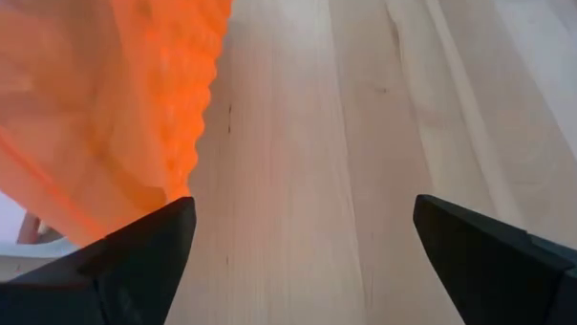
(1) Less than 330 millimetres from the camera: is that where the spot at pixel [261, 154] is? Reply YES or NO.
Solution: YES
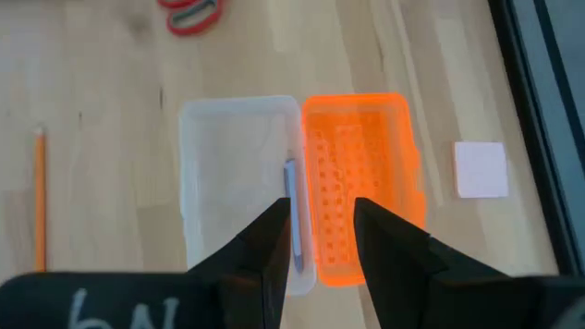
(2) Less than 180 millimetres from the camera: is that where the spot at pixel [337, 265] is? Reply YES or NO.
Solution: NO
